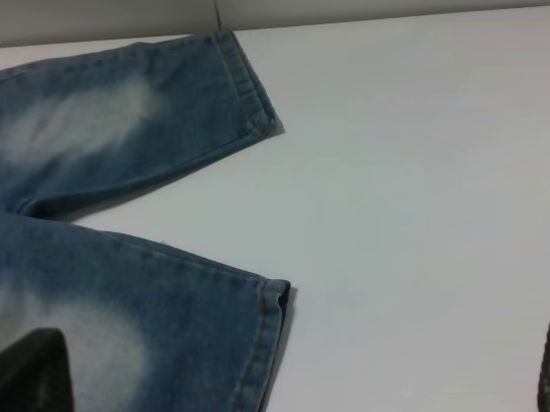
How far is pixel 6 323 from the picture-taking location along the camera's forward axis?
1.504 ft

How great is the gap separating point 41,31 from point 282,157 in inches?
13.85

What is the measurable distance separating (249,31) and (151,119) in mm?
172

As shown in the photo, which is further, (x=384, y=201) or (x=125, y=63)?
(x=125, y=63)

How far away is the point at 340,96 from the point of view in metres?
0.607

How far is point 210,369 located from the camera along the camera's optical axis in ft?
1.373

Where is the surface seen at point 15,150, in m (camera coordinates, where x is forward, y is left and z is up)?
(0.580, 0.239, 0.051)

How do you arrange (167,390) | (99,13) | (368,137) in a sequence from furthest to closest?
(99,13)
(368,137)
(167,390)

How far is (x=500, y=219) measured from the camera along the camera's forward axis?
19.19 inches

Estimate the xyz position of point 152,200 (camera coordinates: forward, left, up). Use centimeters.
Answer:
(52.9, 10.4, 0.5)

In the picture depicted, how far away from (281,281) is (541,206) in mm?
217

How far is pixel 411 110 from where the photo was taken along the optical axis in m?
0.586

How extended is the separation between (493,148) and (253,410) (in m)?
0.310

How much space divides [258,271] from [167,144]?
17.2cm

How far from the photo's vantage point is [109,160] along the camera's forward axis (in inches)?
22.14

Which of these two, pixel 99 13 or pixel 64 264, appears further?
pixel 99 13

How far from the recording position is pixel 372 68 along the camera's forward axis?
0.634 meters

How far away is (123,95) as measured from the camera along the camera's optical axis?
2.044 ft

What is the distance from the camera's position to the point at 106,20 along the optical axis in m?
0.709

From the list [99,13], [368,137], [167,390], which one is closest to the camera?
[167,390]

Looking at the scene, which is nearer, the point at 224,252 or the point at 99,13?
the point at 224,252

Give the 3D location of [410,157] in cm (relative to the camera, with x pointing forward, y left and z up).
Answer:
(54.2, -11.9, 4.2)

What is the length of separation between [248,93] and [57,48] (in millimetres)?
243
